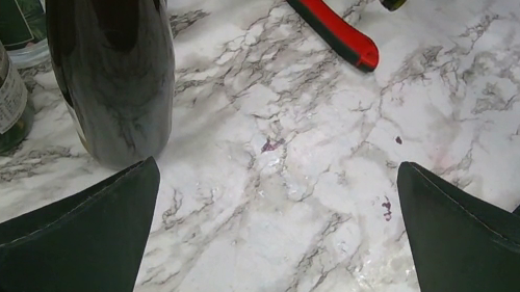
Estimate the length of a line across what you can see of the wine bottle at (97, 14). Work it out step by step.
Real size ≈ 6.0 cm
Endpoints: (48, 20), (165, 6)
Apparent size = sqrt((165 - 48)^2 + (20 - 6)^2) = 118 px
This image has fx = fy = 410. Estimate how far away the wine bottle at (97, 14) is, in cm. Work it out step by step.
Distance from the camera = focal length * real size / apparent size = 410 * 6.0 / 118 = 20.8 cm
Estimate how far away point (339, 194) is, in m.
0.408
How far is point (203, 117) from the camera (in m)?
0.402
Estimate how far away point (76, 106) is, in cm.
26.1
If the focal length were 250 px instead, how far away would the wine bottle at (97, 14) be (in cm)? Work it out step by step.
Distance from the camera = focal length * real size / apparent size = 250 * 6.0 / 118 = 12.7 cm
